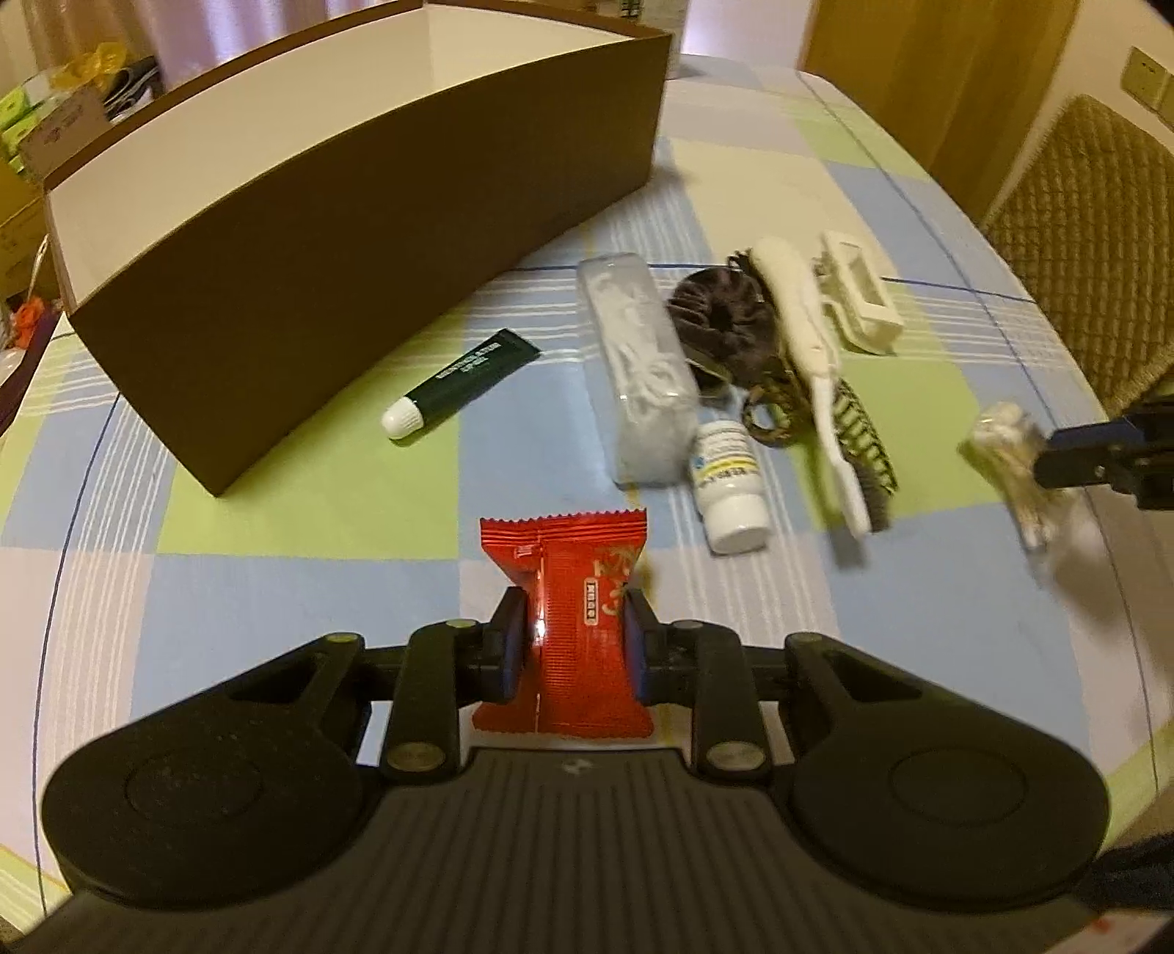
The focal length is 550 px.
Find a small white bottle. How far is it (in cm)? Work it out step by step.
Location: (729, 485)
Endpoints: (691, 491), (761, 474)
Size in the image = √((761 - 691)² + (491 - 474)²) = 72 px
True size ≈ 2.7 cm
Distance = focal length · true size / size in the image = 550 · 2.7 / 72 = 20.6 cm
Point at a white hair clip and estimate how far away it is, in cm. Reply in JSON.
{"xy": [858, 301], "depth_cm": 26.0}
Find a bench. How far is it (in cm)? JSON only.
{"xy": [294, 588], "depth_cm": 18.9}
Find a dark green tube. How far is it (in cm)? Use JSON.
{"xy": [463, 386], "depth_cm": 23.7}
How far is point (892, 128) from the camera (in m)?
0.627
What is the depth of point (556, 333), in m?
0.267
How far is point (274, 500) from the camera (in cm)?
20.9
